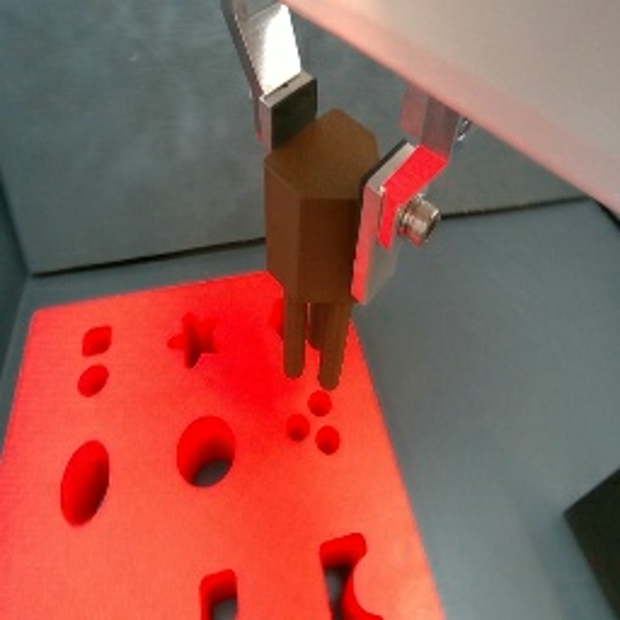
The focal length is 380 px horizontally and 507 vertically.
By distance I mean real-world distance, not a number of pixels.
Q: Find the distance between the point at (245, 582) and the point at (240, 148). Round it. Don't use digits.
A: Twenty-nine centimetres.
Q: The point at (277, 151) or the point at (240, 148): which one is nearer the camera?
A: The point at (277, 151).
Q: Say the depth of the point at (245, 582). Round it. Don't use digits.
A: Twenty centimetres.
Q: The point at (175, 519) or the point at (90, 236): which one is nearer the camera?
A: The point at (175, 519).
